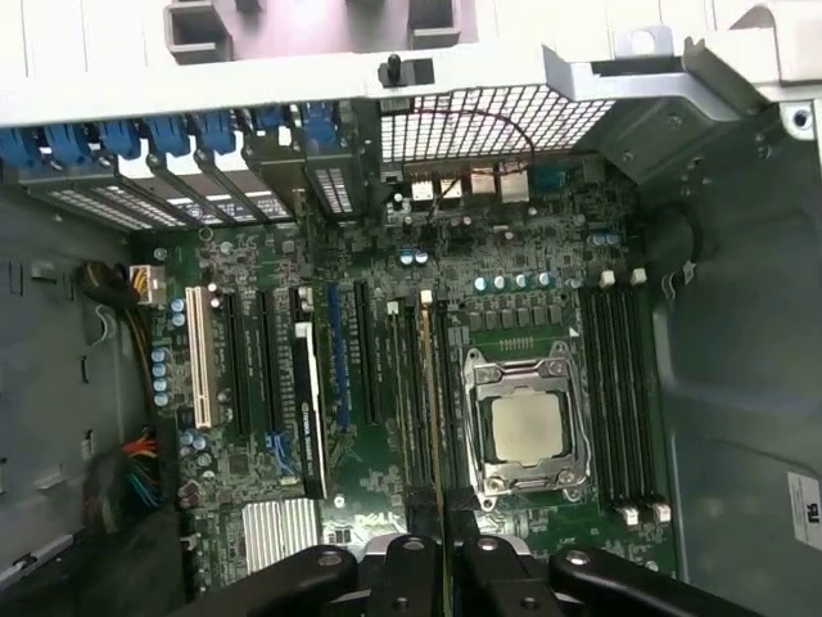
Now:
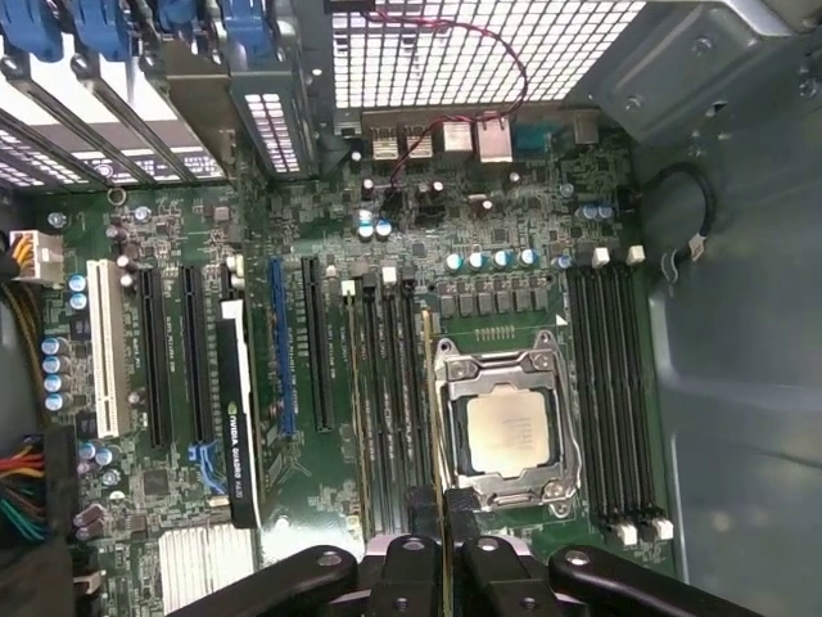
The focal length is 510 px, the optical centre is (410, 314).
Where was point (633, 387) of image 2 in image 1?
[638, 390]
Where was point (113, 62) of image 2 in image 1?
[223, 154]
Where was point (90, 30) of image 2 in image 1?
[210, 135]
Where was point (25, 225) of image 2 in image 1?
[138, 260]
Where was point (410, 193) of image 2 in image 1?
[443, 226]
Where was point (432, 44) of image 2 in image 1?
[458, 120]
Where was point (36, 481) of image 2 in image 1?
[152, 461]
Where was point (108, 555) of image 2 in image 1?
[202, 522]
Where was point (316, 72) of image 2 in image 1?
[367, 142]
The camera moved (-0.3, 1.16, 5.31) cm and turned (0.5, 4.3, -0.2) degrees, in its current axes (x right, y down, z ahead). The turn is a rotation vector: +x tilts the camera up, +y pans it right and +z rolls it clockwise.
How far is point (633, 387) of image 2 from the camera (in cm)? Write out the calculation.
Same point in image 1: (638, 390)
Lens distortion: small
Without the rotation = (638, 390) rotated by (-0.5, -4.3, 0.2) degrees = (593, 393)
Shift in x = 593 - 633 = -40 px
Pixels from centre = 593 - 410 = 183 px
Depth = (focal length × move right - pixels from centre × move ahead) / shift = (510 × (-0.3) - 183 × 5.31) / (-40) = (-153 - 971.73) / (-40) = -1124.73 / (-40) = 28.1 cm
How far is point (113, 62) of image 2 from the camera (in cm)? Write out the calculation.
Same point in image 1: (223, 154)
Lens distortion: small
Without the rotation = (223, 154) rotated by (-0.5, -4.3, 0.2) degrees = (179, 153)
Shift in y = 153 - 62 = 91 px
Pixels from centre = 153 - 314 = -161 px
Depth = (focal length × move down - pixels from centre × move ahead) / shift = (510 × 1.16 - (-161) × 5.31) / 91 = (591.6 - (-854.91)) / 91 = 1446.51 / 91 = 15.9 cm
